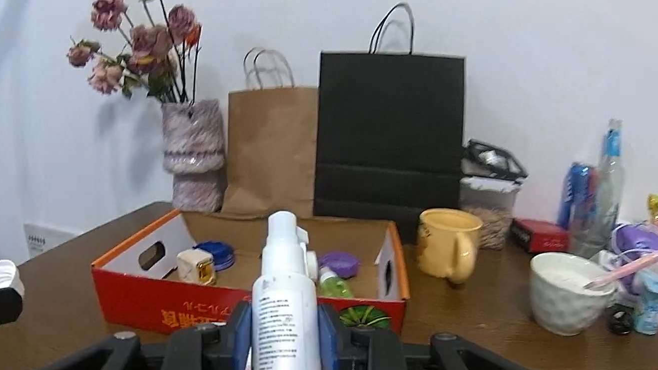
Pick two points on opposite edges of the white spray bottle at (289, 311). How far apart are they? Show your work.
True size ≈ 2.4 cm
Opposite edges: (252, 311), (317, 311)
Size in the image = 317 - 252 = 65 px
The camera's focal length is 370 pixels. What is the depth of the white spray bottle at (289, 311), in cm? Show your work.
Depth = focal length * true size / size in the image = 370 * 2.4 / 65 = 13.7 cm
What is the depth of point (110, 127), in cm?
91.6
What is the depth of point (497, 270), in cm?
50.1
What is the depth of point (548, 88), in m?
0.544
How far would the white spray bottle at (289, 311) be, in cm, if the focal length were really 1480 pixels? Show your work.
Depth = focal length * true size / size in the image = 1480 * 2.4 / 65 = 54.6 cm
